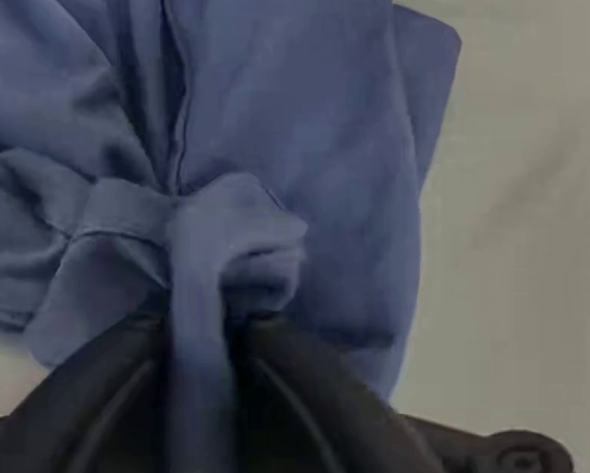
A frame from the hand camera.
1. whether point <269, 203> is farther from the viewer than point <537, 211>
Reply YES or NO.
NO
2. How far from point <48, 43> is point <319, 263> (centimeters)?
12.1
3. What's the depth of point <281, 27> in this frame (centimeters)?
13.6
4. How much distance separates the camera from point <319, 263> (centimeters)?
14.2
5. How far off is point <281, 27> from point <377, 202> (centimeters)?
6.8
